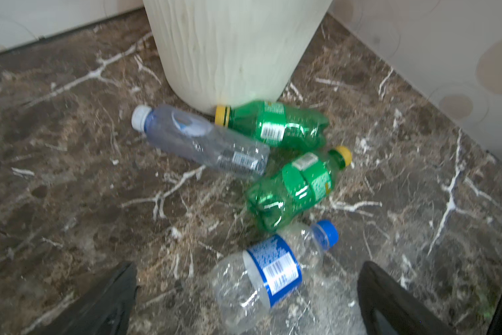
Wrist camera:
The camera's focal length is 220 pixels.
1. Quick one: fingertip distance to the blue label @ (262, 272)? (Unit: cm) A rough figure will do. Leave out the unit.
14
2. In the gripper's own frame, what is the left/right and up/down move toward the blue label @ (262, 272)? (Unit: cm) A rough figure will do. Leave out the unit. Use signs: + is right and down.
[2, 12]
